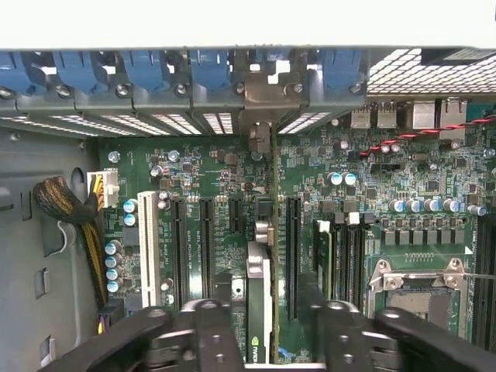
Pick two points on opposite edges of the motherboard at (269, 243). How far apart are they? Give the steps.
True size: about 27.2 cm
Opposite edges: (105, 251), (476, 233)
Size in the image = sqrt((476 - 105)^2 + (251 - 233)^2) = 371 px
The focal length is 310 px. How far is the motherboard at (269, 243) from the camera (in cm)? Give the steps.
Distance from the camera = focal length * true size / size in the image = 310 * 27.2 / 371 = 22.7 cm
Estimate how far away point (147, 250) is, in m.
0.21
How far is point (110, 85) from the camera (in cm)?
10.4
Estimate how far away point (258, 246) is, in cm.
16.7
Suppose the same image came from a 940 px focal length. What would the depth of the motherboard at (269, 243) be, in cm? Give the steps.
Distance from the camera = focal length * true size / size in the image = 940 * 27.2 / 371 = 68.9 cm
